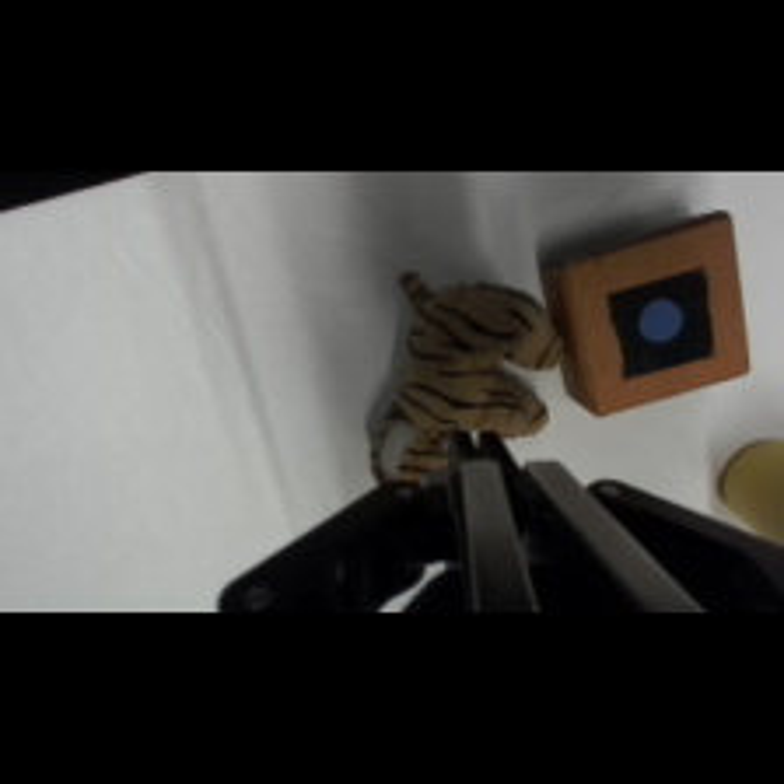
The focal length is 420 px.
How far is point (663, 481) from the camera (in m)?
0.289
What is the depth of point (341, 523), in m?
0.099
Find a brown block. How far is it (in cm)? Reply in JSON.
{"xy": [645, 313], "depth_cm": 22.7}
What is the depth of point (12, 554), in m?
0.308
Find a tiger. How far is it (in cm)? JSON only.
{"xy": [460, 376], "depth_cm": 21.9}
